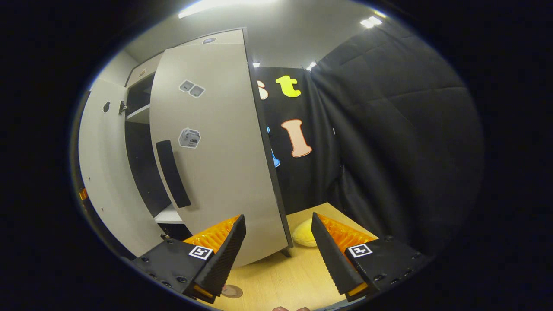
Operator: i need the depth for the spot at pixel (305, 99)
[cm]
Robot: 114 centimetres from the camera.
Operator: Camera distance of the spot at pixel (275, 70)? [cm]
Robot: About 107 centimetres.
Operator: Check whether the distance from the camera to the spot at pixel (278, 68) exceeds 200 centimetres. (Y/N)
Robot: N
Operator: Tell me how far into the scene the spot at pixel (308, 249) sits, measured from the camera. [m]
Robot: 0.55 metres.
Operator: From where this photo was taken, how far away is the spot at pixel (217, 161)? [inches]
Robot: The spot at pixel (217, 161) sits about 12 inches away.
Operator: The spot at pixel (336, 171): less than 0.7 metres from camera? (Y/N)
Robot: N
